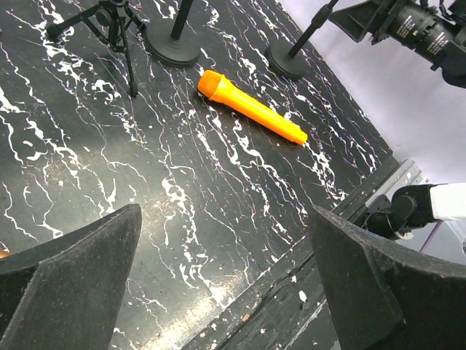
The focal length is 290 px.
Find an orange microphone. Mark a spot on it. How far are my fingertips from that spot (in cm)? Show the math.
Where the fingertips would meet: at (224, 212), depth ≈ 14.9 cm
Orange microphone: at (214, 85), depth ≈ 49.1 cm
Ahead = object depth - fingertip depth = 49.1 - 14.9 = 34.2 cm
Right of the fingertips ≈ -2.1 cm
Down from the fingertips ≈ -17.6 cm
Straight-line distance = √(ahead² + right² + down²) = √(34.2² + (-2.1)² + (-17.6)²) = 38.5 cm
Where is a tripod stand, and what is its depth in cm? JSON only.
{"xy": [111, 12], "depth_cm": 39.7}
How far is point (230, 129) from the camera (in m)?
0.523
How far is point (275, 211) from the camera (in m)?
0.494
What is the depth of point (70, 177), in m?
0.373
